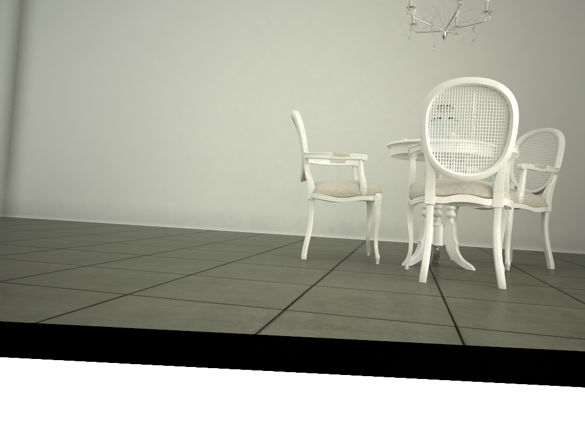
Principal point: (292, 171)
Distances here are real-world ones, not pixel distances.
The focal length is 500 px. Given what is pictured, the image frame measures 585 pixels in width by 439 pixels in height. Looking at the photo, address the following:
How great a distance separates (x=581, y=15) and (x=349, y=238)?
355cm

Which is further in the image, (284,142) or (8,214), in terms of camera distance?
(8,214)

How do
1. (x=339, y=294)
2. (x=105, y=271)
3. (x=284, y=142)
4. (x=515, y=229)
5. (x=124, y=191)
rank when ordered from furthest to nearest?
1. (x=124, y=191)
2. (x=284, y=142)
3. (x=515, y=229)
4. (x=105, y=271)
5. (x=339, y=294)

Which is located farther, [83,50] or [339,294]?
[83,50]

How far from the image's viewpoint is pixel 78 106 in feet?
22.3

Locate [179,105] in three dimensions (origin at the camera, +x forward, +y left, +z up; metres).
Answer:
(6.49, 1.45, 0.85)

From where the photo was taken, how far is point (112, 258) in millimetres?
2980

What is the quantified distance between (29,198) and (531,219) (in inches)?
249

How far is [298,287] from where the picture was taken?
2.29m

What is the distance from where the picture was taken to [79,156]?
6.75 meters

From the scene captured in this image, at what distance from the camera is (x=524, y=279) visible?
2.99 meters

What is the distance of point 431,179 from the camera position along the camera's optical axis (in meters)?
2.68

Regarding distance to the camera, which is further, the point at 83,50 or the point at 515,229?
the point at 83,50

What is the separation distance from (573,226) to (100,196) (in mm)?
5684

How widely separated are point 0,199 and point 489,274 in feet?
21.0

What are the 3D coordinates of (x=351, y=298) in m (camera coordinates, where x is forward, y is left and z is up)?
(2.09, -0.24, -0.52)

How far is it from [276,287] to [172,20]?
5235 millimetres

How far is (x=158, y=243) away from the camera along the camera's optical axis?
4115 millimetres

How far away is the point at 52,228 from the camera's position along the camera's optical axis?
201 inches

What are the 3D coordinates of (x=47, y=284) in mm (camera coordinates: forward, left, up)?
(2042, 993, -458)

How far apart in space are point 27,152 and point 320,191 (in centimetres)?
519

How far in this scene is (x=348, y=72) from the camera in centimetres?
604

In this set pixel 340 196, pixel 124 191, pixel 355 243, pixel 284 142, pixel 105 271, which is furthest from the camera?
pixel 124 191
